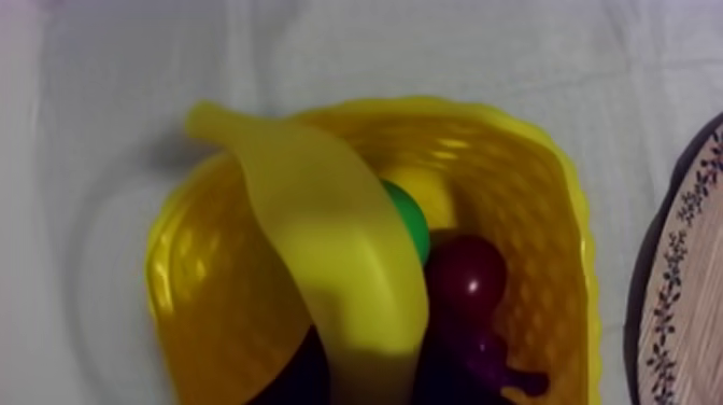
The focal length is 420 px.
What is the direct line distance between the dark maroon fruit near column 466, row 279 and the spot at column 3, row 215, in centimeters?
38.9 centimeters.
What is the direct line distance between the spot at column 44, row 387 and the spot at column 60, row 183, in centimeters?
19.4 centimeters.
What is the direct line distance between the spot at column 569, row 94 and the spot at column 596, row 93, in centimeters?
2.1 centimeters.
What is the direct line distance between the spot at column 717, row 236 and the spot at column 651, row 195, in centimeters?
7.1 centimeters.
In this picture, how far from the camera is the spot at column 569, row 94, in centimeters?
24.8 centimeters.
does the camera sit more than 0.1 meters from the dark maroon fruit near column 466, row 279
Yes.
